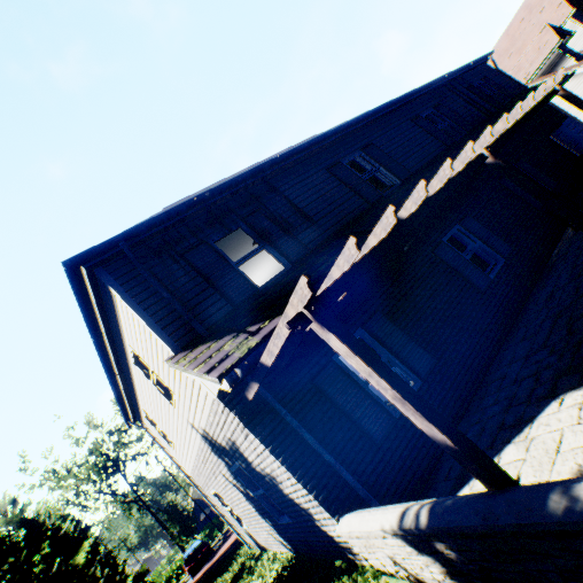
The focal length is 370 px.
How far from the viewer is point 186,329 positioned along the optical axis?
6.47m

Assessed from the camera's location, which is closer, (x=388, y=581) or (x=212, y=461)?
(x=388, y=581)

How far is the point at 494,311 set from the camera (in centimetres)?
888

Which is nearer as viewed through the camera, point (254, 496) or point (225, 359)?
point (225, 359)

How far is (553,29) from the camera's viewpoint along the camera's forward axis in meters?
24.1

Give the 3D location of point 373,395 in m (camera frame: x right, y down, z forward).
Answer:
(1.50, 1.92, 6.75)

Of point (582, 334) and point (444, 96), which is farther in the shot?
point (444, 96)

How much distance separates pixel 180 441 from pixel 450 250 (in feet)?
30.4

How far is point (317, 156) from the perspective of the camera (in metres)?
10.4

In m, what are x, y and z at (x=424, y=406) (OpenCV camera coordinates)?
(1.16, 1.02, 3.23)

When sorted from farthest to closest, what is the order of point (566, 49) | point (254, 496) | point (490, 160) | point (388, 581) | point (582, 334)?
1. point (566, 49)
2. point (254, 496)
3. point (490, 160)
4. point (582, 334)
5. point (388, 581)

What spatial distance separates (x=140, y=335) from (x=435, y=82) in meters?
14.3

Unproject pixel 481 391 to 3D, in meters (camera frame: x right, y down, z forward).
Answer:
(3.72, 1.98, 7.27)

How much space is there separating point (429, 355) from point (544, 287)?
388cm

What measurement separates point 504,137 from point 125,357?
9.53 metres

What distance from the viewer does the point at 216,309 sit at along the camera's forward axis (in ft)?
22.5

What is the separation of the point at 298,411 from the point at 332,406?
63cm

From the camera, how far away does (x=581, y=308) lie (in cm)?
654

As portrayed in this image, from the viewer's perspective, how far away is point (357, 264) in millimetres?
4049

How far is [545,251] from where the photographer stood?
10850mm

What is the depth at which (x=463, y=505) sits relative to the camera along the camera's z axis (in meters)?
3.18

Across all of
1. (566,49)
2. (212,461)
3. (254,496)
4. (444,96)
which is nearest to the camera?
(254,496)

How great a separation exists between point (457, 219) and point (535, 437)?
7.21 m
